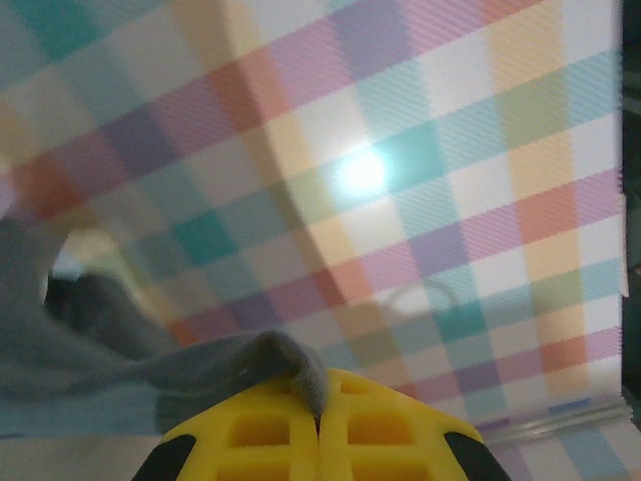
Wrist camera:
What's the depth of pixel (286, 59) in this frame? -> 0.497 m
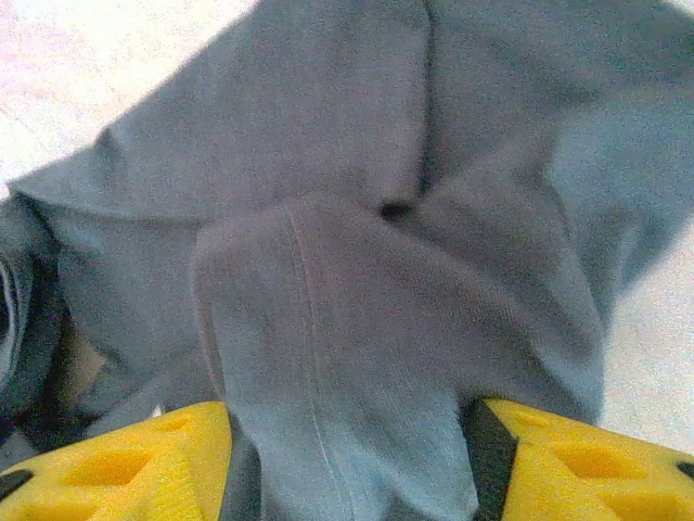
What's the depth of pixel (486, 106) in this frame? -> 0.117 m
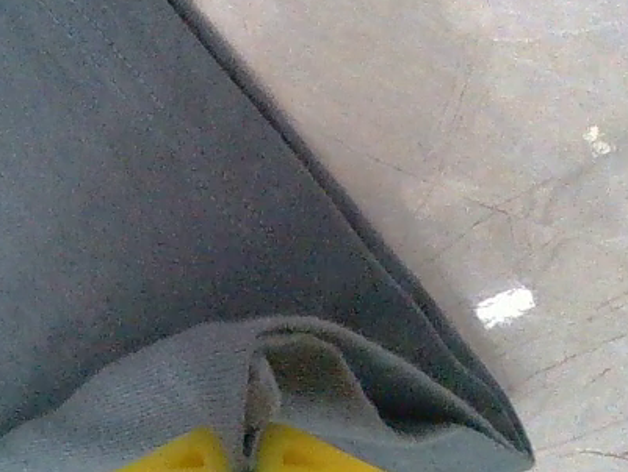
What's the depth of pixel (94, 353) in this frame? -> 0.164 m
